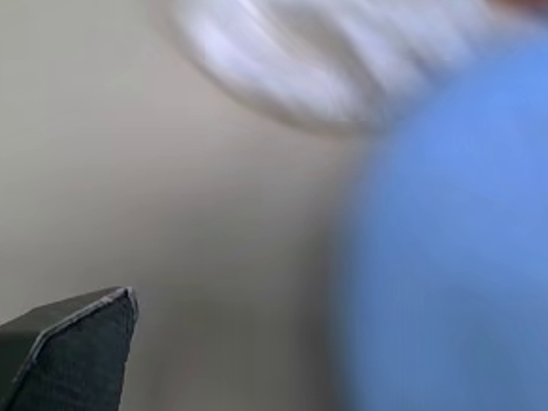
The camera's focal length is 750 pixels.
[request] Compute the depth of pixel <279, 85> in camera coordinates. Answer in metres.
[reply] 0.192 metres
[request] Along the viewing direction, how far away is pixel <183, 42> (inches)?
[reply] 8.2 inches
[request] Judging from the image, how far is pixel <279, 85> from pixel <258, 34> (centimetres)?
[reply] 1.5 centimetres
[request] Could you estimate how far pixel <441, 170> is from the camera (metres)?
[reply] 0.166 metres
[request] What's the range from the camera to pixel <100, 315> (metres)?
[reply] 0.091 metres
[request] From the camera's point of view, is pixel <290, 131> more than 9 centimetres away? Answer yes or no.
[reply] yes
